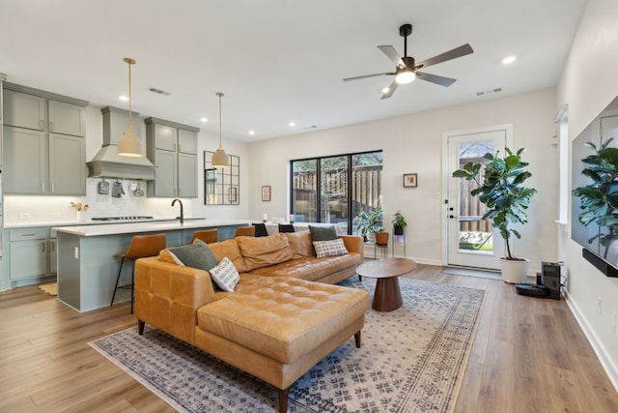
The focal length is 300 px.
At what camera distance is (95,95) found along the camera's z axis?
4.72 metres

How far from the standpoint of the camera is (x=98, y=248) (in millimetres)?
3371

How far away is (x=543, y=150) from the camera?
14.9 ft

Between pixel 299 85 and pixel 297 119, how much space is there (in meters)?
1.73

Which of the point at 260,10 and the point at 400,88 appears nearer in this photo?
the point at 260,10

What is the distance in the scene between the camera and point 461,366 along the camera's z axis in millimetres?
2182

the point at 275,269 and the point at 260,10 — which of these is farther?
the point at 275,269

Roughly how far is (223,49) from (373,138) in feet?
12.1

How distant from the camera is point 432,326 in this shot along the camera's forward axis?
9.40 ft

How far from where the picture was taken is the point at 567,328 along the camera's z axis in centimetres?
280

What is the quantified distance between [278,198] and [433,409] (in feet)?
20.8

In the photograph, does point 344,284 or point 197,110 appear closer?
point 344,284

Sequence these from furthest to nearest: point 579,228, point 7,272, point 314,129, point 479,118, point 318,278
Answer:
1. point 314,129
2. point 479,118
3. point 7,272
4. point 318,278
5. point 579,228

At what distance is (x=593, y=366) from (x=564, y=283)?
6.21 feet

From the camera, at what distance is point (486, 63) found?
370cm

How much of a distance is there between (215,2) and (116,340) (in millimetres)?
3051

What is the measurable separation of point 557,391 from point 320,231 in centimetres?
295

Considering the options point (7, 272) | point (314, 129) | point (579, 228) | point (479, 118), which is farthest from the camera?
point (314, 129)

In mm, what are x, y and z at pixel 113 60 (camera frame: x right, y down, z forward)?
(-2331, -1738, 3564)

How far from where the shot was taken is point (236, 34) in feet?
10.0

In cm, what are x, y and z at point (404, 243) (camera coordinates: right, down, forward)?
(184, 71, 579)

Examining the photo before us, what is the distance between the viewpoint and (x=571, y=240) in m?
3.32

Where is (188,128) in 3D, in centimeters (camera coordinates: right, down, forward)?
(-263, -171, 655)
